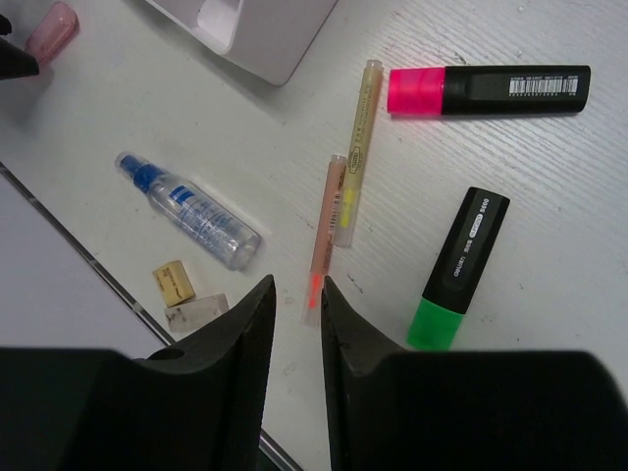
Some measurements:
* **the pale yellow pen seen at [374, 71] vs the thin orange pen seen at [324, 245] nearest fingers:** The thin orange pen
